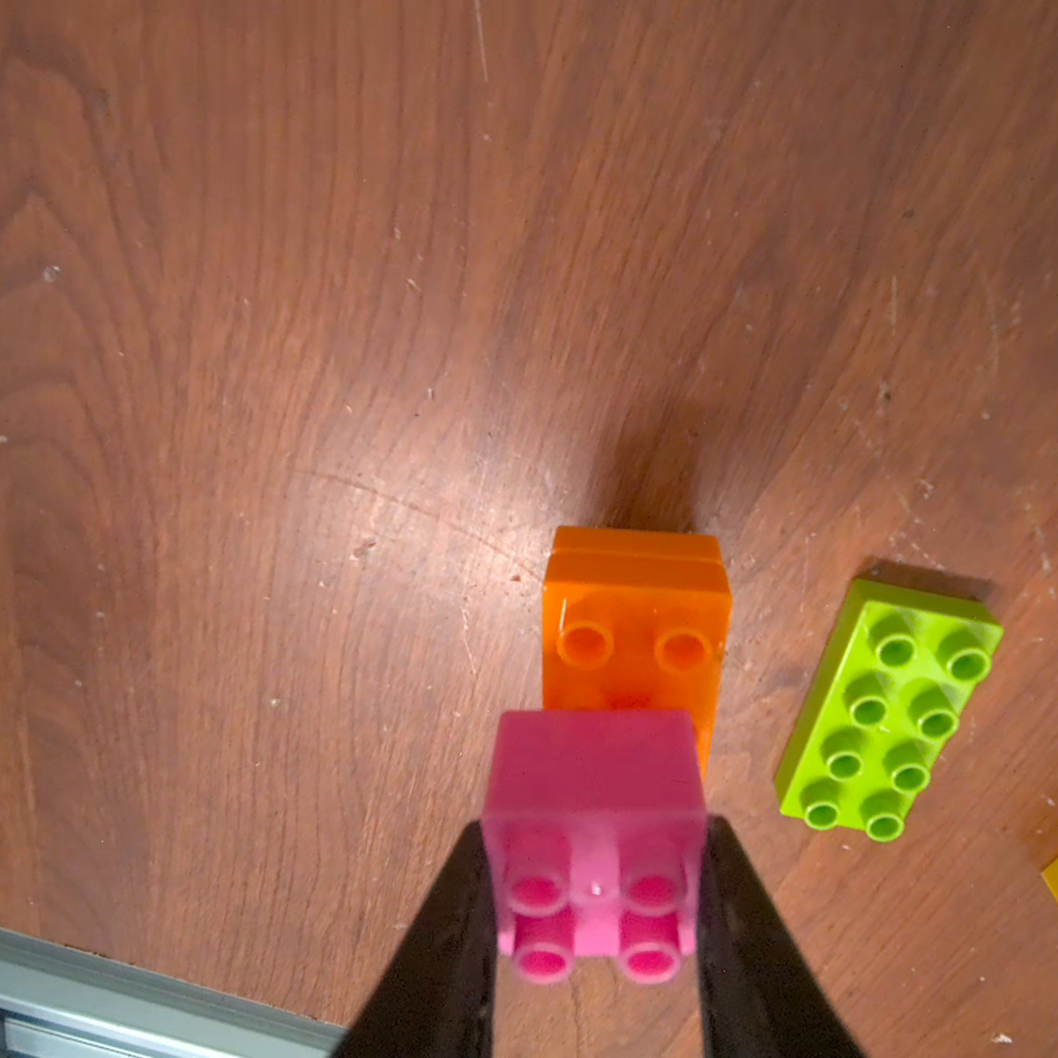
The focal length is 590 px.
estimated width of the pink brick at (593, 824): 0.030 m
the long green brick at (905, 663) end-to-end length: 0.063 m
which nearer the pink brick at (593, 824) vs the long green brick at (905, 663): the pink brick
